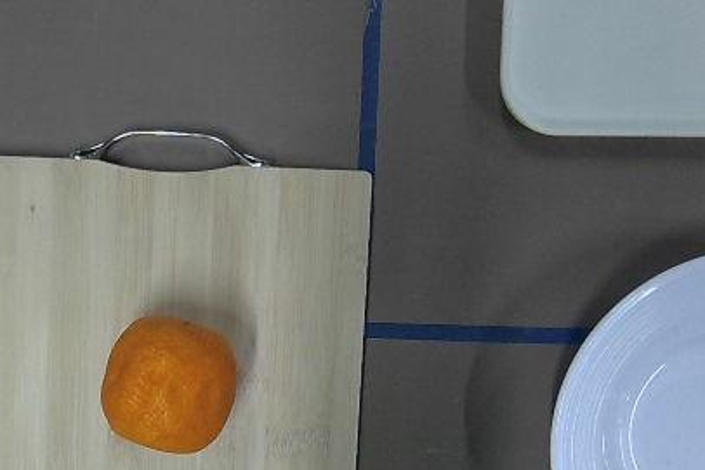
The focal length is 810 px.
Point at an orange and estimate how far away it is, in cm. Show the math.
Position in the image: (171, 384)
Endpoints: (152, 447), (188, 321)
Size in the image = √((188 − 152)² + (447 − 321)²) = 131 px
Physical size ≈ 7.0 cm
Distance = focal length × physical size / size in the image = 810 × 7.0 / 131 = 43.3 cm
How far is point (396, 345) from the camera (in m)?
0.49
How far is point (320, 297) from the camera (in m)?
0.48
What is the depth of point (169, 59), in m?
0.47
